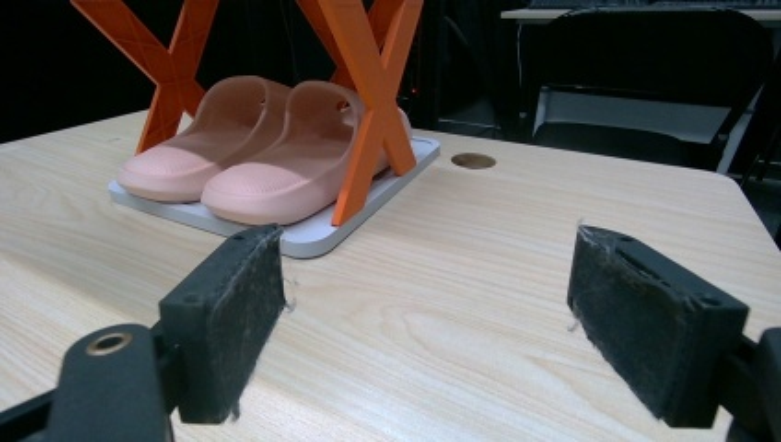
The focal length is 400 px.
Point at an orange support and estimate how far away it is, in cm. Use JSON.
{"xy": [170, 65], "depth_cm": 39.0}
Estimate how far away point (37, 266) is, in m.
0.275
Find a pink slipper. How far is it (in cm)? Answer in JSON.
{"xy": [236, 124], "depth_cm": 42.2}
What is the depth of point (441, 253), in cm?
28.6
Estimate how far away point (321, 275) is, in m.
0.264
